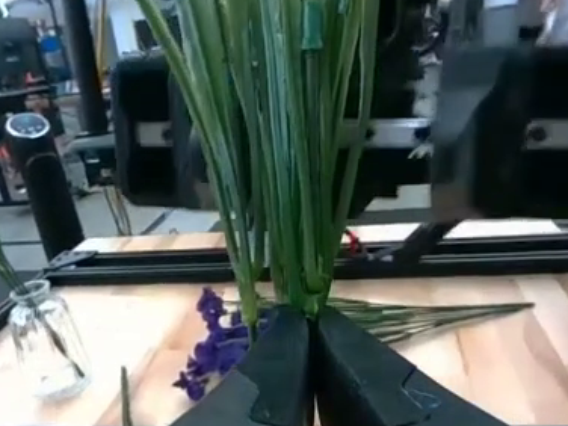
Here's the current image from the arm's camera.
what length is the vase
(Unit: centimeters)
11.9
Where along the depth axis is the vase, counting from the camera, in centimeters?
46.3
